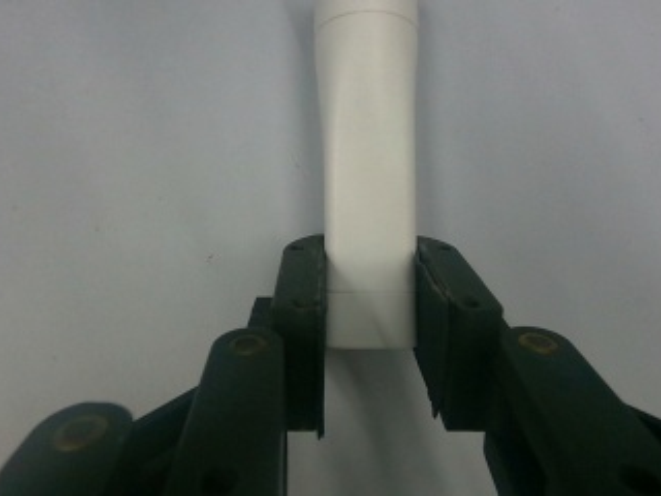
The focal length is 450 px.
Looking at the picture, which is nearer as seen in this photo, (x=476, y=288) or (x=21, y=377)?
(x=476, y=288)

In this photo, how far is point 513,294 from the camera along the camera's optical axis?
11.1cm

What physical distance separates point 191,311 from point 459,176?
0.07 metres

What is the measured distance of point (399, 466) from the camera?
107mm

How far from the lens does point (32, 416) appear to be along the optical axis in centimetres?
10.9

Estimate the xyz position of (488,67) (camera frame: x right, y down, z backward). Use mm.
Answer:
(41, -47, -116)

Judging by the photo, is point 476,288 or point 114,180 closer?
point 476,288

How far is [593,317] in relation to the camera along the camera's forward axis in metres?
0.11

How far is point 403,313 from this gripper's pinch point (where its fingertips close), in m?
0.03

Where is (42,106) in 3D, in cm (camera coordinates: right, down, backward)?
(-7.5, -3.7, -11.5)

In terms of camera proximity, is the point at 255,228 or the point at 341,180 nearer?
the point at 341,180

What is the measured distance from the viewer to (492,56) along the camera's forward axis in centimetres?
11.6

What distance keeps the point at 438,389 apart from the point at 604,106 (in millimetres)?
88

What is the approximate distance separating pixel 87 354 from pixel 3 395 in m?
0.02

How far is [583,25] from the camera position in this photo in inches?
4.58

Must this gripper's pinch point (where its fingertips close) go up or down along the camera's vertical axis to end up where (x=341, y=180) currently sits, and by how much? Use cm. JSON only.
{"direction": "up", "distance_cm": 2.1}

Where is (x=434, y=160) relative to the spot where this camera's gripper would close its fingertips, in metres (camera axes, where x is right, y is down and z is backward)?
(0.018, -0.031, -0.001)

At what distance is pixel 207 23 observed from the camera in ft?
0.38

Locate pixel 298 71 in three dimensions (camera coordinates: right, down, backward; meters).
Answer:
(-0.008, -0.046, -0.116)

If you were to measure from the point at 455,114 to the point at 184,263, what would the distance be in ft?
0.26

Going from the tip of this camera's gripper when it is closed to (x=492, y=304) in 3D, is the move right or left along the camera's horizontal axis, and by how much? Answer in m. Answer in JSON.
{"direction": "right", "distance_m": 0.018}

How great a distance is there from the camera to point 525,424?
58mm

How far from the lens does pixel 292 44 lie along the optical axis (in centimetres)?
11.7

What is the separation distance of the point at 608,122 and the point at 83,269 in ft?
0.45

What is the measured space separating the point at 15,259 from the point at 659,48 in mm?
174
